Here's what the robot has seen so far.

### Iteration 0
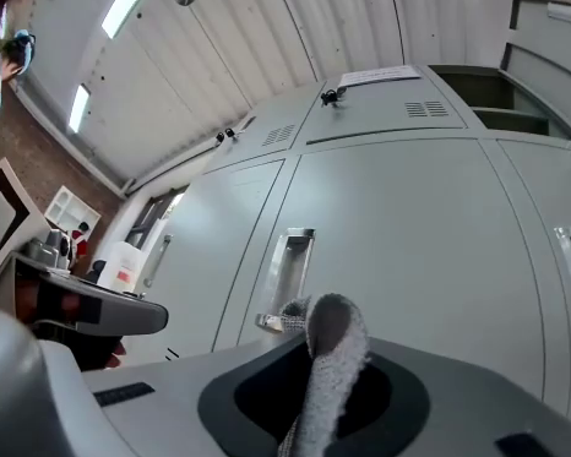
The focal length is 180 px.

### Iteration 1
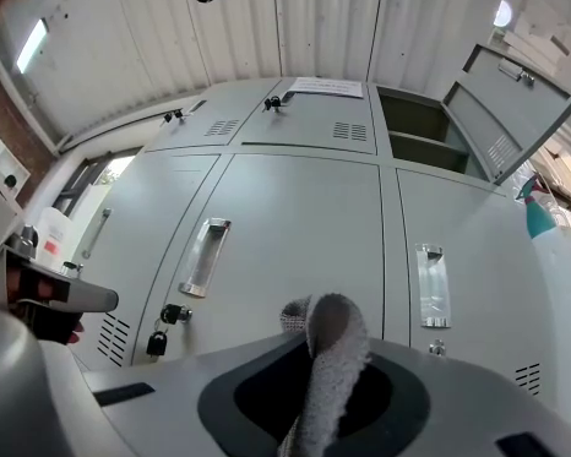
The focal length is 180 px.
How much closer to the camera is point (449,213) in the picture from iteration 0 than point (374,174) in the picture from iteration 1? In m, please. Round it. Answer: 0.14 metres
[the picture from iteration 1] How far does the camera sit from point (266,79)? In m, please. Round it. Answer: 0.58 metres
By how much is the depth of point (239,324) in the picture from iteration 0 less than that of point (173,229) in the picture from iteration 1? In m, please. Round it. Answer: 0.09 metres
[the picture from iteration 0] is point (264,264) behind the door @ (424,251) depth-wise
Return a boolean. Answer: true
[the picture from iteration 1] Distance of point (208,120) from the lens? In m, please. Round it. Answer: 0.44 metres
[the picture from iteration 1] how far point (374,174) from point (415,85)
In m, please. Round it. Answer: 1.61 metres
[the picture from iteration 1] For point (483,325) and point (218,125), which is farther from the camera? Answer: point (218,125)
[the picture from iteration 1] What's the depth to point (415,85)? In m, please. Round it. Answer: 1.06 metres
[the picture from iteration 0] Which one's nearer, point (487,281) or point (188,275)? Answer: point (487,281)
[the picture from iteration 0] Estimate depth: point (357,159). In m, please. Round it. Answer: 0.22 metres
